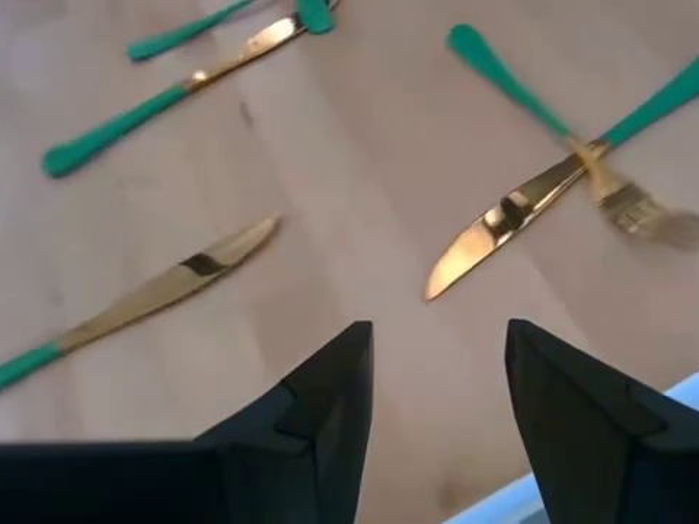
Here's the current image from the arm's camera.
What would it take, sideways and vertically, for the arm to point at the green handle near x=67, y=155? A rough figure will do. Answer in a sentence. 22 centimetres to the left and 1 centimetre up should do it.
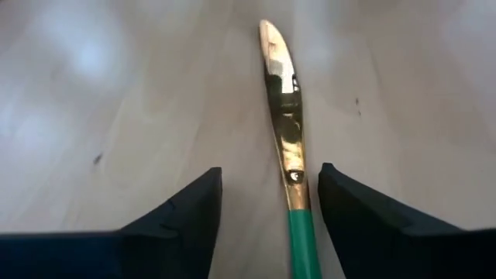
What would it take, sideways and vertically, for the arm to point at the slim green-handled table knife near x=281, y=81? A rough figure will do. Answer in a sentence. 0 centimetres to the right and 4 centimetres up should do it.
